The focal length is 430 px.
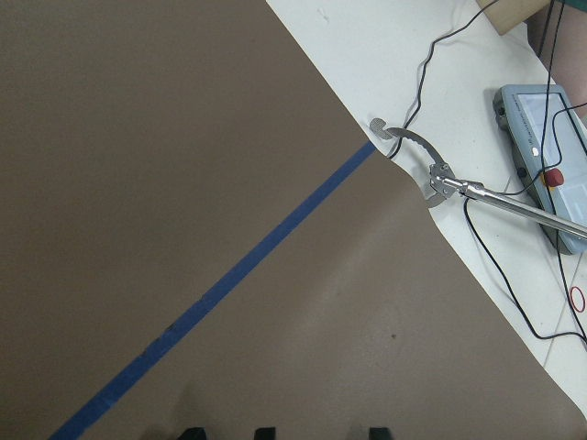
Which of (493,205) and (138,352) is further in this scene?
(493,205)

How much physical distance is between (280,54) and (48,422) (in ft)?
0.984

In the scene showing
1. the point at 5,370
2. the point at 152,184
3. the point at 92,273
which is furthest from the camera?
the point at 152,184

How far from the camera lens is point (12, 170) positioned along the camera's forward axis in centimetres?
22.9

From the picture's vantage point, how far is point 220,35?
1.080 ft

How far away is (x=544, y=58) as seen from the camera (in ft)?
2.977

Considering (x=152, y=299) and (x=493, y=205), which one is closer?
(x=152, y=299)

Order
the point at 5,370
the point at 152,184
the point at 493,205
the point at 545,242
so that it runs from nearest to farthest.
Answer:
the point at 5,370
the point at 152,184
the point at 493,205
the point at 545,242

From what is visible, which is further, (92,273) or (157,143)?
(157,143)

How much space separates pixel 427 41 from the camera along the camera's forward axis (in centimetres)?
67.3

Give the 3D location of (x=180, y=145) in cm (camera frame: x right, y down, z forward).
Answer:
(-7.6, -5.2, 28.5)

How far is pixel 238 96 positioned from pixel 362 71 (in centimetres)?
30.1

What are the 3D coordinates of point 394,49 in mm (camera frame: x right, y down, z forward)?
(147, -252, 620)

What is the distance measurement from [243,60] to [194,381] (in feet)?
0.774

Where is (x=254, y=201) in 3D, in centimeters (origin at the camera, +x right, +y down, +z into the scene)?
(-2.8, -1.5, 30.2)

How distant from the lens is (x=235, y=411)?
25.3 centimetres

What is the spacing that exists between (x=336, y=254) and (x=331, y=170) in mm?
70

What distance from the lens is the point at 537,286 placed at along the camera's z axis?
633mm

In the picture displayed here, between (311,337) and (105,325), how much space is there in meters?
0.133

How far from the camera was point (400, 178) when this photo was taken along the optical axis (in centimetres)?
38.1

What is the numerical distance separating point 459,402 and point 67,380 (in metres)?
0.291

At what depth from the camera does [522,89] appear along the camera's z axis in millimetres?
725

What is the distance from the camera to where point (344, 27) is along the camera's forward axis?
573 mm
